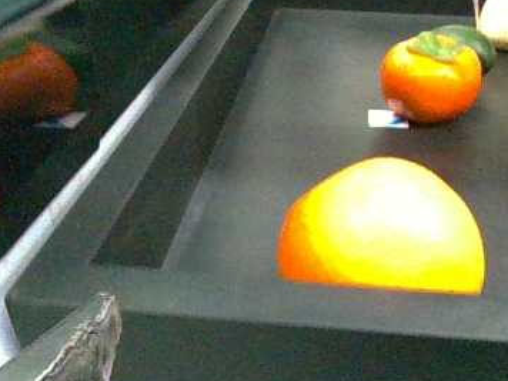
Query: Before I do anything, I need to know how wide the big orange located at column 431, row 73 is. [mm]
Result: About 85 mm
